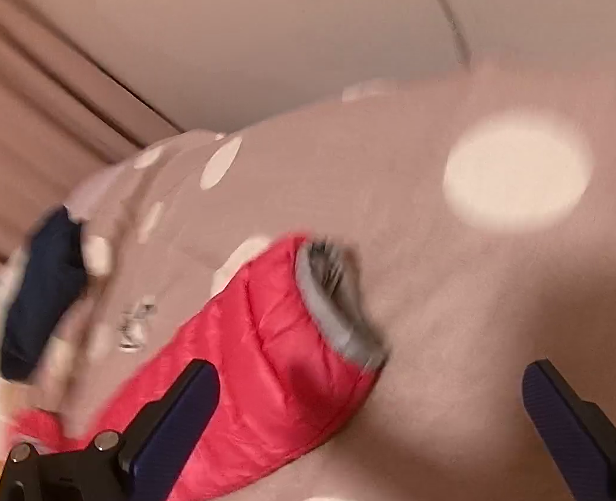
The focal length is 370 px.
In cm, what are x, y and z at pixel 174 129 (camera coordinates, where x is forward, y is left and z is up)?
(141.2, 57.6, 50.2)

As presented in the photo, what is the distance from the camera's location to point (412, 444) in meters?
0.128

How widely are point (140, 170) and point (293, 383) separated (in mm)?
577

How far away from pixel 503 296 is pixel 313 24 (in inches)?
29.58

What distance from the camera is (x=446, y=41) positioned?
580 mm

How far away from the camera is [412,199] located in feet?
0.620

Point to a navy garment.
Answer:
(40,299)

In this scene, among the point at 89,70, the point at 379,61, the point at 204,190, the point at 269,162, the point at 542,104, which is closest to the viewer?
the point at 542,104

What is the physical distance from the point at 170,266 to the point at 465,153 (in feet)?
0.982

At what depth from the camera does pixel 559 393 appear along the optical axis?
0.075 meters

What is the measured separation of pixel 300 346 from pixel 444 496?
0.085 metres

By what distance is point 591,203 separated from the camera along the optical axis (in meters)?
0.121

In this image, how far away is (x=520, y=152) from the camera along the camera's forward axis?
0.160m

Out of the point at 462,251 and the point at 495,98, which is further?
the point at 495,98

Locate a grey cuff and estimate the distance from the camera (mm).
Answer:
[340,299], 166 mm

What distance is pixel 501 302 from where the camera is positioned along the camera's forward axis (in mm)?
133

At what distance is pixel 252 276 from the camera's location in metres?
0.177

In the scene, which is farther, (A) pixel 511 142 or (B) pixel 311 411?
(A) pixel 511 142

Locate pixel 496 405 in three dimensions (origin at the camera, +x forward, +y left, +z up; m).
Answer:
(0.114, -0.068, -0.058)
